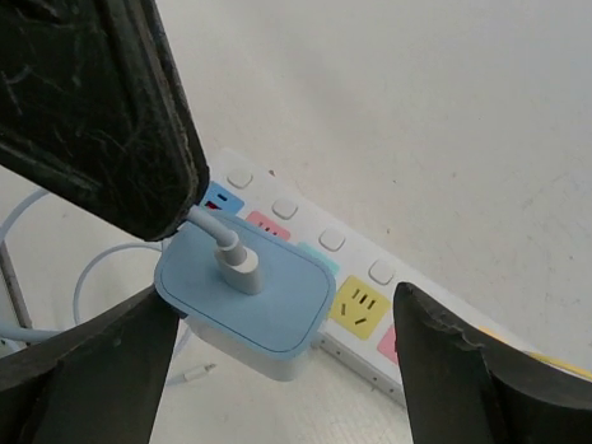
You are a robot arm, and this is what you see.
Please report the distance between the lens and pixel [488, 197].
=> 0.413 m
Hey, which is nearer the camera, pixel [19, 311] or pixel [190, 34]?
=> pixel [19, 311]
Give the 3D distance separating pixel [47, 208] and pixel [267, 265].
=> 0.332 m
